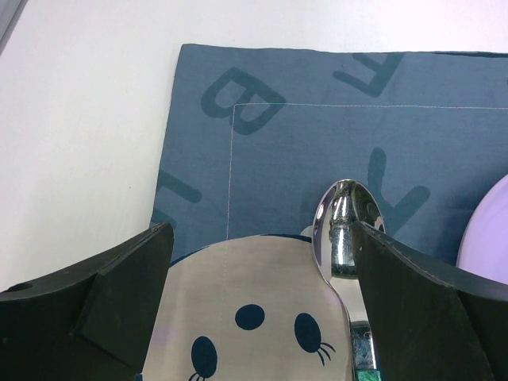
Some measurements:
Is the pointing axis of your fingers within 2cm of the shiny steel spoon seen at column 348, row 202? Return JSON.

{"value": false}

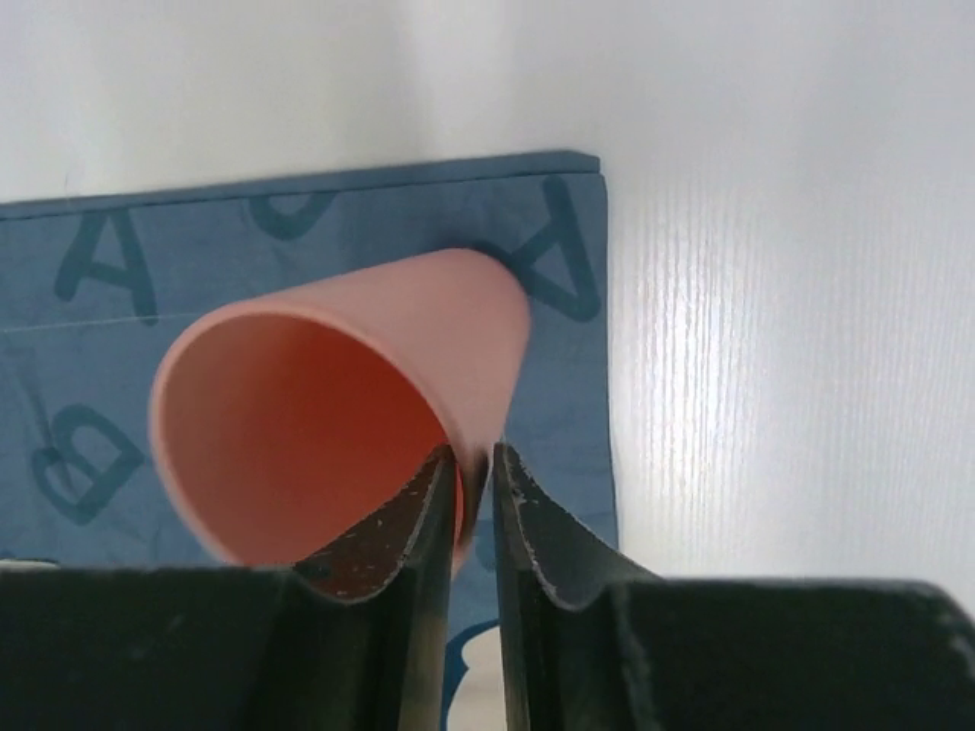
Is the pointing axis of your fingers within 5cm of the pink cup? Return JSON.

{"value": false}

